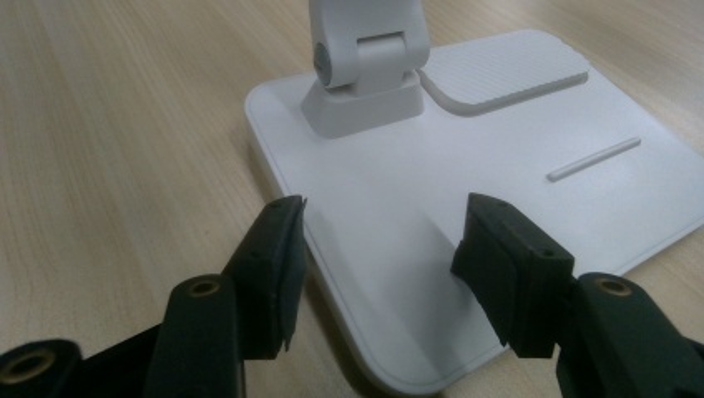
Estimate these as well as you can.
far object the point at 460,322 vs the point at 543,334 ... the point at 460,322
the point at 326,82 distance from lens ... 119 mm
depth of the point at 19,20 ... 177 mm
